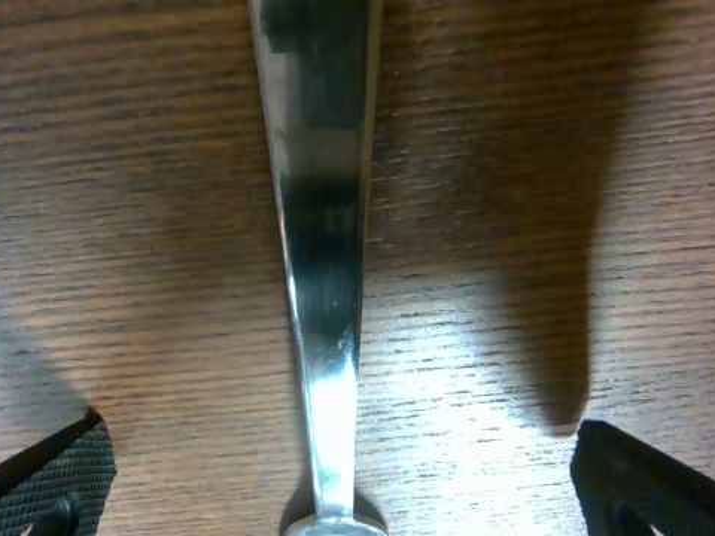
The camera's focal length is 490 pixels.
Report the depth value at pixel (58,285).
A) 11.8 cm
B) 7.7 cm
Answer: B
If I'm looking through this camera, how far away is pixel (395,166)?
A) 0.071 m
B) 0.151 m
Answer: A
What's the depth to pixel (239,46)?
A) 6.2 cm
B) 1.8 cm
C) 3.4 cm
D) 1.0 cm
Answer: A
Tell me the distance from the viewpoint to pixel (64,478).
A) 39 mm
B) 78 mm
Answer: B
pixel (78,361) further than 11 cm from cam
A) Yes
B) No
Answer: B
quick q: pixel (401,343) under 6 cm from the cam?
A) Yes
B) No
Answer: B
